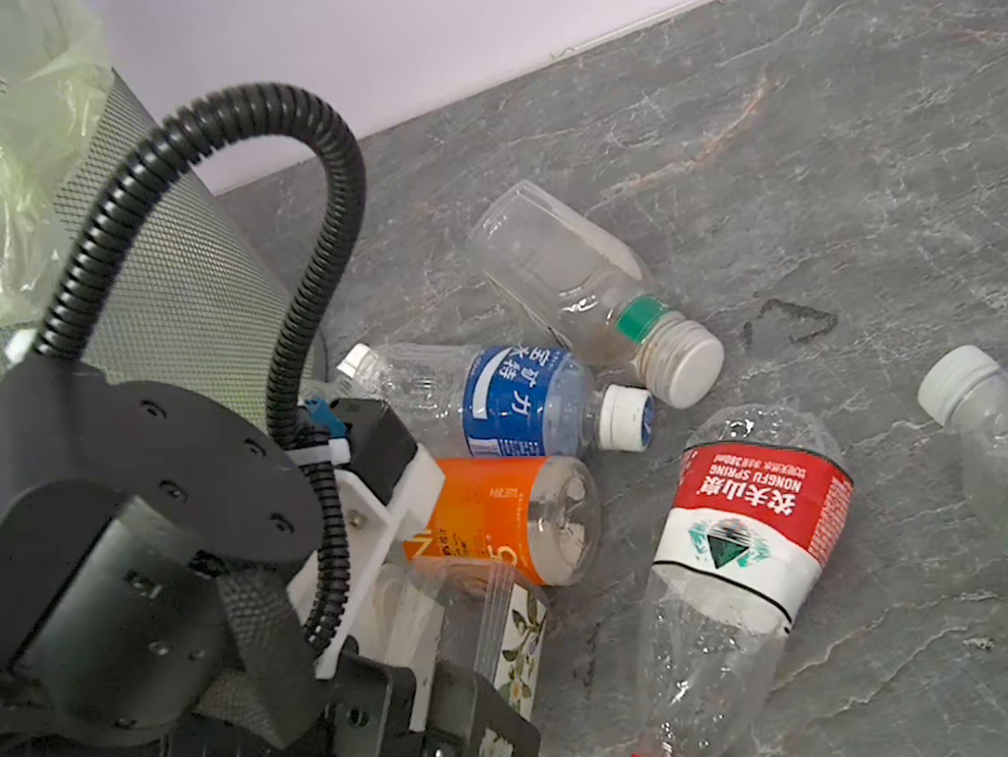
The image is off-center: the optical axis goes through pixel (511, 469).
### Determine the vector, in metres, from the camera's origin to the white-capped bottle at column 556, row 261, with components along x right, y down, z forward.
(0.013, -0.101, 0.434)

